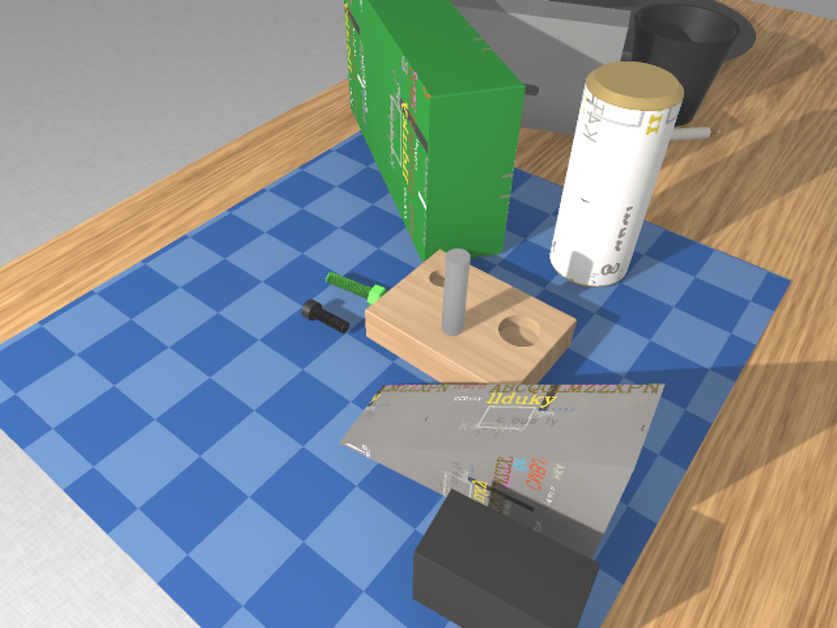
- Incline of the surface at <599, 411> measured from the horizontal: 32 degrees
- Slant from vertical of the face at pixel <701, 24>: 10 degrees
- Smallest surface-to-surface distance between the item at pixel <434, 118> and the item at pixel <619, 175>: 0.03 metres
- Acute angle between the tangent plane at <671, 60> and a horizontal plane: 81 degrees
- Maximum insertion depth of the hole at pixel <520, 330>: 0.01 metres
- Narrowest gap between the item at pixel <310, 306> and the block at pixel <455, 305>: 0.01 metres
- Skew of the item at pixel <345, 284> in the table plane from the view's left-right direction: 29 degrees
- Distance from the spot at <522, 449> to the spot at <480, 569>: 0.05 metres
